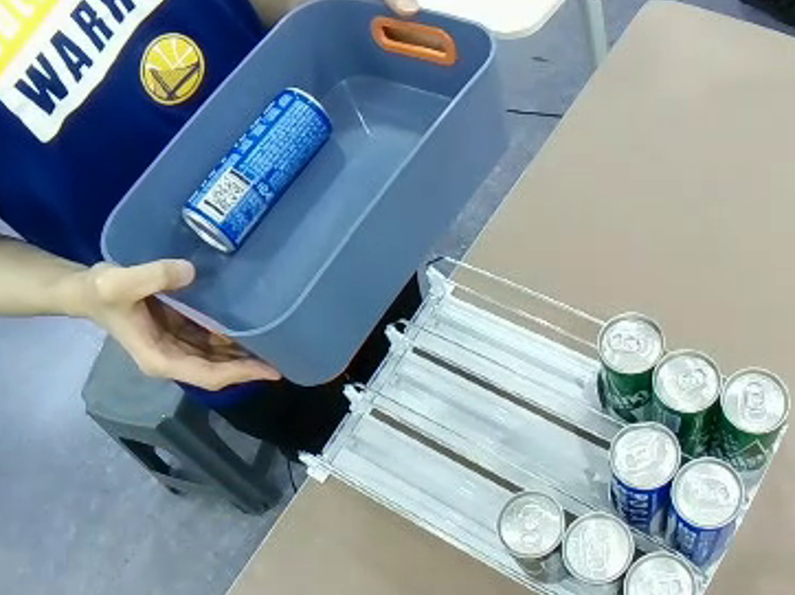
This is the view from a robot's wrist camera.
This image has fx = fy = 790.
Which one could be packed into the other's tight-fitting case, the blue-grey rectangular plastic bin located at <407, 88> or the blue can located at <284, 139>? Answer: the blue can
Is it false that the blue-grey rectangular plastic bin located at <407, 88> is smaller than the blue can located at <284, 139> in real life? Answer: yes
